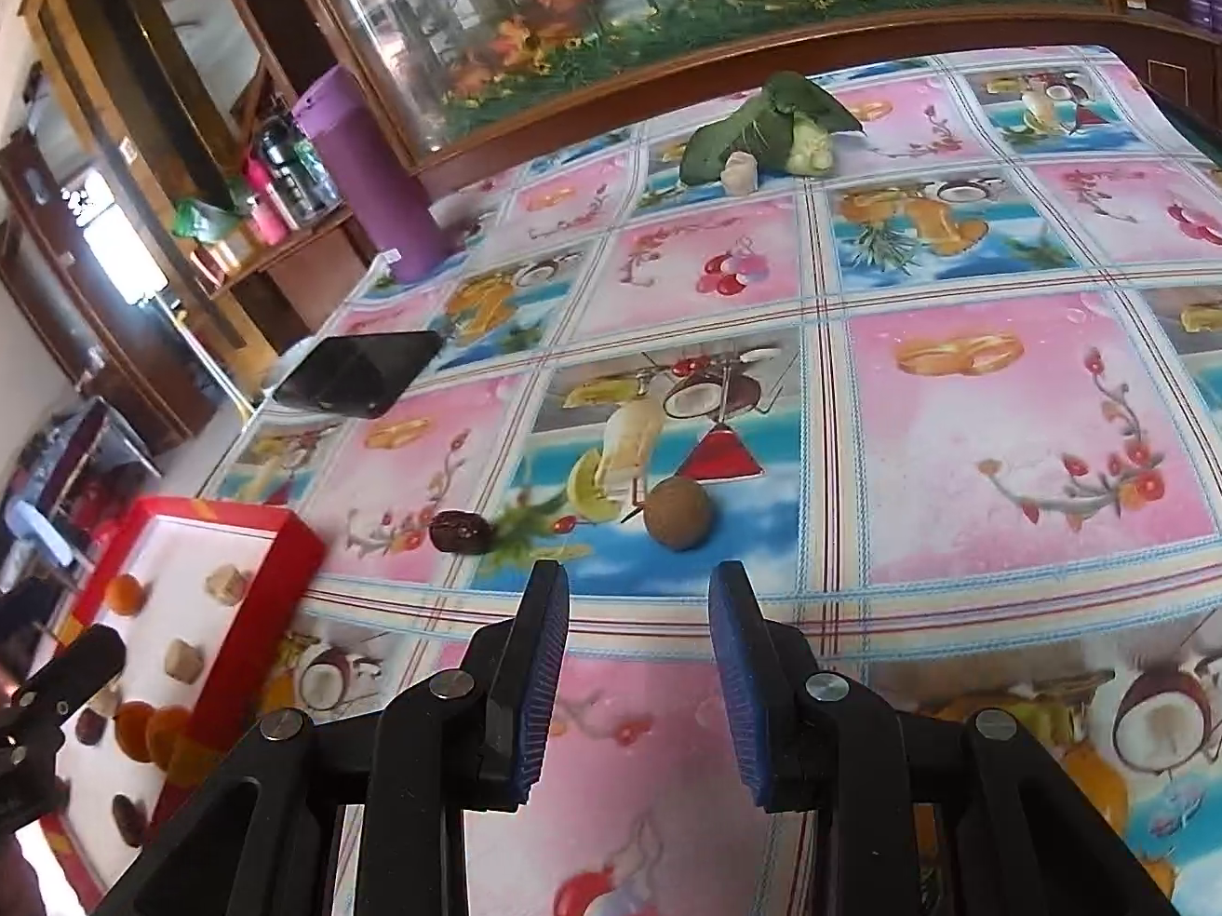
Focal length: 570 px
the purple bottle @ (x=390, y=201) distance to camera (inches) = 18
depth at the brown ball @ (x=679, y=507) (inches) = 7
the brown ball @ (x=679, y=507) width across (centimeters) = 2
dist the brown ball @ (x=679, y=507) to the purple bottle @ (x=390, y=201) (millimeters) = 431
